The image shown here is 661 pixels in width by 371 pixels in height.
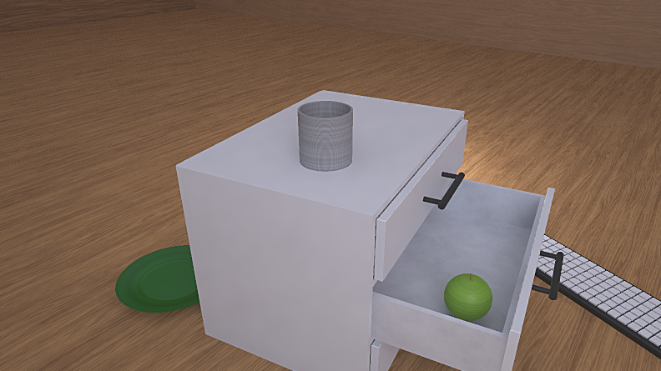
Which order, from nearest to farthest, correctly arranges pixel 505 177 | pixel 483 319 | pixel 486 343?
1. pixel 486 343
2. pixel 483 319
3. pixel 505 177

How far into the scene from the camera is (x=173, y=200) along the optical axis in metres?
1.260

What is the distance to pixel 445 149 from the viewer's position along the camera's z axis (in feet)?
2.524

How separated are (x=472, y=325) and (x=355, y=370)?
0.651 feet

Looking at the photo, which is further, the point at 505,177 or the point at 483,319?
the point at 505,177

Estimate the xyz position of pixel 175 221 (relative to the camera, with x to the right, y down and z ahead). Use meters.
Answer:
(-0.372, 0.087, 1.167)

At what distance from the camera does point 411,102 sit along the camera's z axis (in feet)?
6.582

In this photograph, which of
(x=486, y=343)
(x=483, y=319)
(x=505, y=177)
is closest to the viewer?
(x=486, y=343)

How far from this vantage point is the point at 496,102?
2003 mm

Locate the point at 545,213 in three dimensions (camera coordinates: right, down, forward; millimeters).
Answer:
(356, 47, 782)

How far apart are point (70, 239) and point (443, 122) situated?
33.86 inches

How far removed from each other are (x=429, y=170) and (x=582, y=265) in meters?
0.488

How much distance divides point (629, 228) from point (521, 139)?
1.887 feet

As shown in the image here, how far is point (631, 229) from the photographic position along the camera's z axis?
1.112 meters

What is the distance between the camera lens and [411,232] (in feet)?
2.248

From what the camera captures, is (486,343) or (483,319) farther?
(483,319)

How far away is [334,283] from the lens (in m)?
0.633

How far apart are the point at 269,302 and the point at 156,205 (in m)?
0.643

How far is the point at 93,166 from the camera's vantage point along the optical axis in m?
1.453

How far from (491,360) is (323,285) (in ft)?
0.763

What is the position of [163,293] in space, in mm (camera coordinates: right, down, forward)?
(-319, 207, 922)

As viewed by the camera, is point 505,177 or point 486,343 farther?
point 505,177

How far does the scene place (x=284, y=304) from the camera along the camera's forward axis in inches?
27.54
